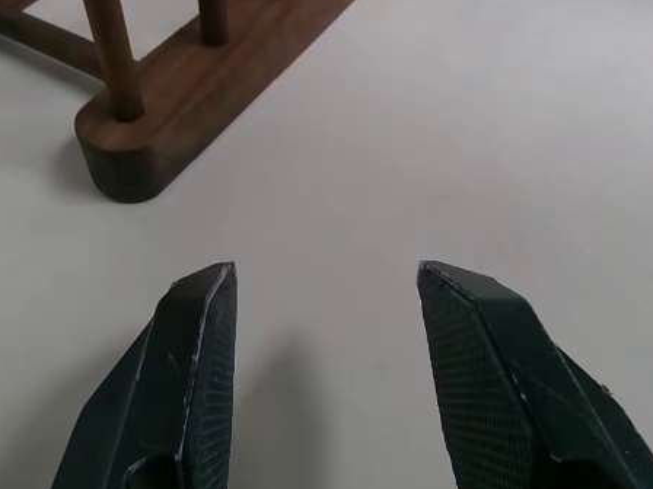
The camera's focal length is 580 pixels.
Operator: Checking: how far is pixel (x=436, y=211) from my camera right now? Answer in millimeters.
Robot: Around 157 millimeters.
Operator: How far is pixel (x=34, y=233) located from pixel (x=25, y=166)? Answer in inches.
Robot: Best guess: 1.0 inches.
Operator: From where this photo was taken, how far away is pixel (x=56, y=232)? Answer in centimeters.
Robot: Roughly 14.3 centimeters from the viewpoint.
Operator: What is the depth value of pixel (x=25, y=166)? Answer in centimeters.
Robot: That's 15.5 centimeters.
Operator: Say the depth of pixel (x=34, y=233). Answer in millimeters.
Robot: That's 142 millimeters.
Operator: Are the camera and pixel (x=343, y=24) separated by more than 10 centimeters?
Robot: yes
